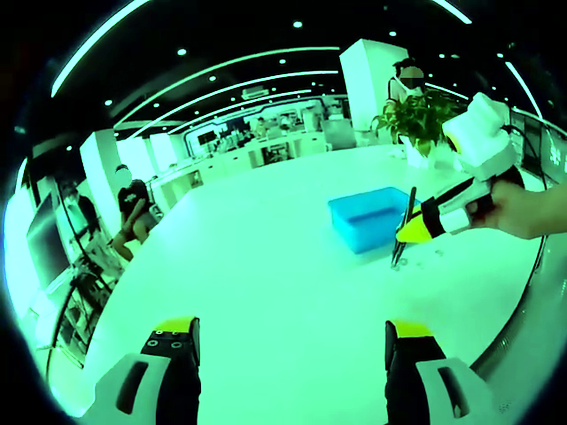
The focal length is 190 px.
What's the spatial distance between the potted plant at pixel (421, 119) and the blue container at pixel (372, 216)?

Approx. 440 millimetres.

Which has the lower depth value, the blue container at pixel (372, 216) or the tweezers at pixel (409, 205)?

The tweezers.

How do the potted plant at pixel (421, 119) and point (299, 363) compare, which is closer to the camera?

Point (299, 363).

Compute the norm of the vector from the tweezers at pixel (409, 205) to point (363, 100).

Approx. 3154 millimetres.

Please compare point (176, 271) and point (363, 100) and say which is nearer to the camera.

Point (176, 271).

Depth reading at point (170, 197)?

Approx. 2467 millimetres.

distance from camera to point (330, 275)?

Approx. 276 millimetres.

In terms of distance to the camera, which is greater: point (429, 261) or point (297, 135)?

Point (297, 135).

